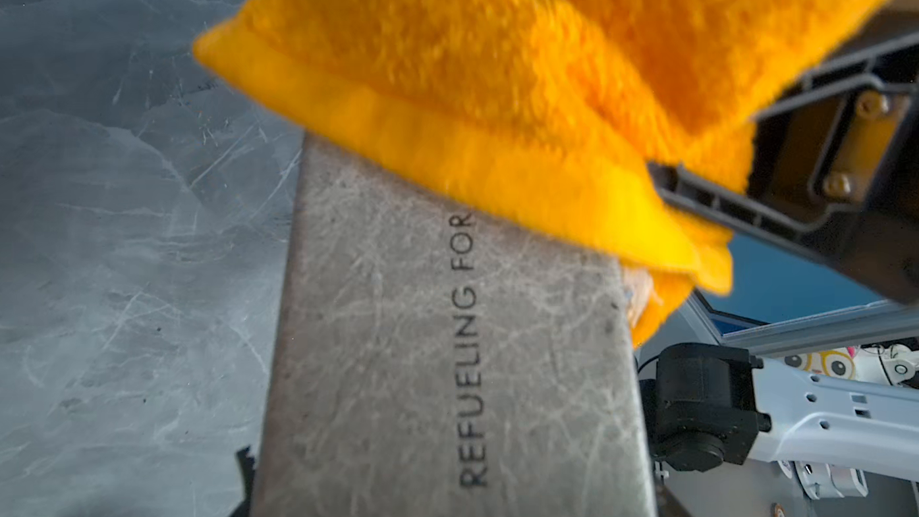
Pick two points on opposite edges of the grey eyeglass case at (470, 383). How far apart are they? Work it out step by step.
True size ≈ 6.2 cm
Edge pixels: (270, 383), (636, 383)
Size in the image = 636 − 270 = 366 px
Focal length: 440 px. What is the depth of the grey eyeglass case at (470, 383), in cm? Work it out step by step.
Depth = focal length × true size ÷ size in the image = 440 × 6.2 ÷ 366 = 7.5 cm
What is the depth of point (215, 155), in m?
0.295
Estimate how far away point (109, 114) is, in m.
0.264
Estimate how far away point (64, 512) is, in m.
0.200
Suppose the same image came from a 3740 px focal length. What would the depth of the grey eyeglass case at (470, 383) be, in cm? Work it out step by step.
Depth = focal length × true size ÷ size in the image = 3740 × 6.2 ÷ 366 = 63.4 cm
